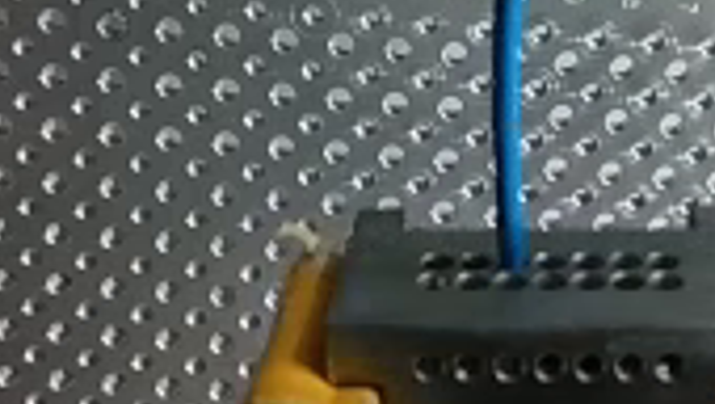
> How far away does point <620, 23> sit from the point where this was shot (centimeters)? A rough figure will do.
43
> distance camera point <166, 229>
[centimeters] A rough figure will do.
48
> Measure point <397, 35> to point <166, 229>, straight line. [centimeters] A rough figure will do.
11
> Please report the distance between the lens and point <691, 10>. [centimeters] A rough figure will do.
43
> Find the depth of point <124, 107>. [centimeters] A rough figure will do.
47
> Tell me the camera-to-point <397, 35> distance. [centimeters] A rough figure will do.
44
